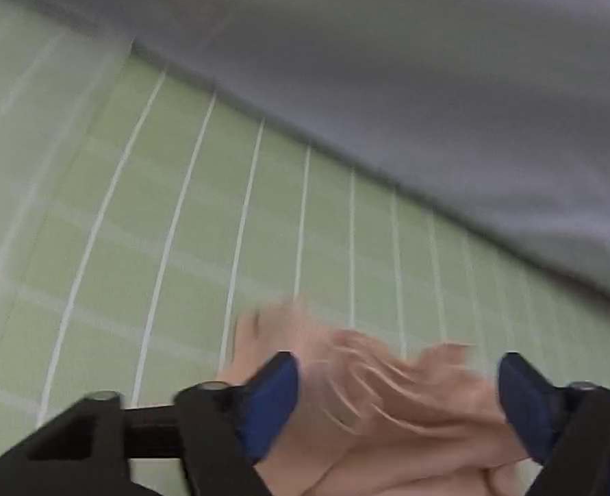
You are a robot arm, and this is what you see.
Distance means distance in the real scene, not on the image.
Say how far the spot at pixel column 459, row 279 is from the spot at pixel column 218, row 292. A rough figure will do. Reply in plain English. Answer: Taking depth into account, the spot at pixel column 459, row 279 and the spot at pixel column 218, row 292 are 21 cm apart.
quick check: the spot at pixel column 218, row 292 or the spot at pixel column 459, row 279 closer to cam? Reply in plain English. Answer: The spot at pixel column 218, row 292 and the spot at pixel column 459, row 279 differ in depth, and the closer of them is the spot at pixel column 218, row 292.
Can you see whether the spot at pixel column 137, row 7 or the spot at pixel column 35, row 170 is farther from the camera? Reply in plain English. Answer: Checking the spot at pixel column 137, row 7 against the spot at pixel column 35, row 170, the farther from the camera turns out to be the spot at pixel column 137, row 7.
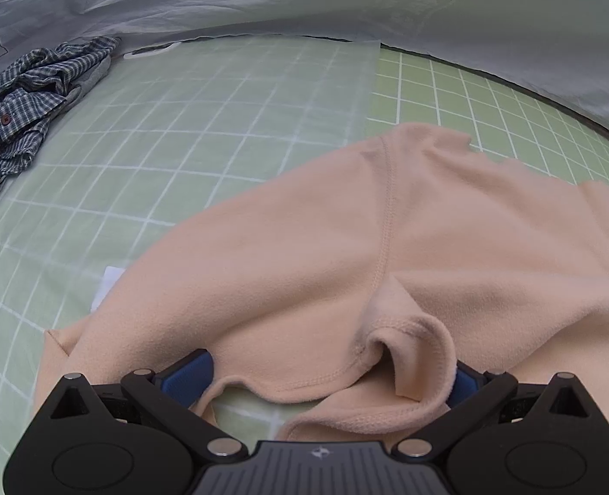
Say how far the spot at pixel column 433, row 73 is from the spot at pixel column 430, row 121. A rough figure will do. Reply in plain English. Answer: Taking depth into account, the spot at pixel column 433, row 73 and the spot at pixel column 430, row 121 are 11 cm apart.
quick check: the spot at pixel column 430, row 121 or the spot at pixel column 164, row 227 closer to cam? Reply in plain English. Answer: The spot at pixel column 430, row 121 and the spot at pixel column 164, row 227 differ in depth, and the closer of them is the spot at pixel column 164, row 227.
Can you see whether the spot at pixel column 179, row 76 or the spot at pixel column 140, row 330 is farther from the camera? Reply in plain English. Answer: Checking the spot at pixel column 179, row 76 against the spot at pixel column 140, row 330, the farther from the camera turns out to be the spot at pixel column 179, row 76.
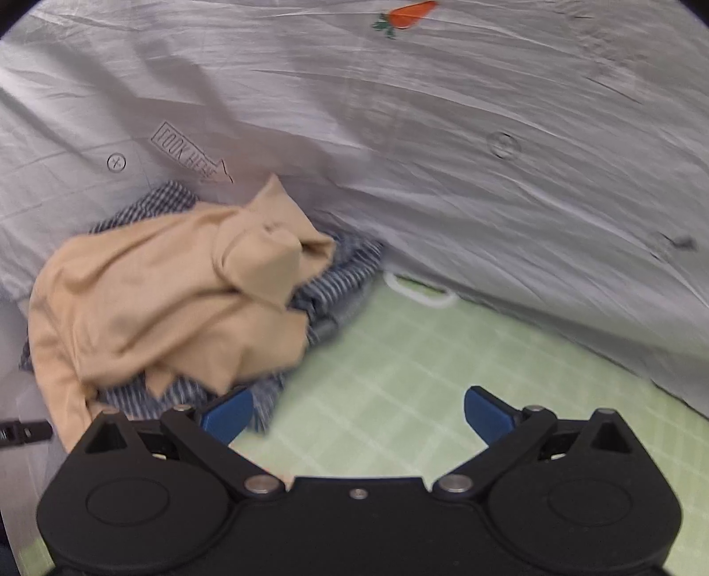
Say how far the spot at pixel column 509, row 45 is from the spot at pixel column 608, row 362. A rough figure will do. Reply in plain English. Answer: Taking depth into account, the spot at pixel column 509, row 45 and the spot at pixel column 608, row 362 are 35 cm apart.
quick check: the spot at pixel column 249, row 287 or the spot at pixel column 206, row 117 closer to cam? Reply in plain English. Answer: The spot at pixel column 249, row 287 and the spot at pixel column 206, row 117 differ in depth, and the closer of them is the spot at pixel column 249, row 287.
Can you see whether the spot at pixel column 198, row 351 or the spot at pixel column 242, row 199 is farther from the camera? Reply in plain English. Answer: Checking the spot at pixel column 198, row 351 against the spot at pixel column 242, row 199, the farther from the camera turns out to be the spot at pixel column 242, row 199.
